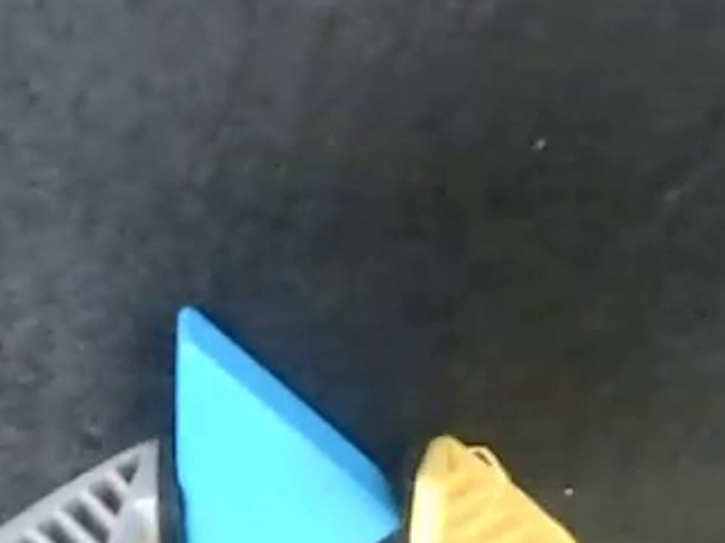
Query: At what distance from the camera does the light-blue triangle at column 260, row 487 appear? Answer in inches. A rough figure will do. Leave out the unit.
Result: 4
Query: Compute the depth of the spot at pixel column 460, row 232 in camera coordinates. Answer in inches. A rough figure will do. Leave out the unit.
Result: 4
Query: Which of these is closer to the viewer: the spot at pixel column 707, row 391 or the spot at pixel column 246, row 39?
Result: spot at pixel column 246, row 39
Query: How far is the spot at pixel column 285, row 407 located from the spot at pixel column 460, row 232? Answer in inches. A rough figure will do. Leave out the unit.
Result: 1
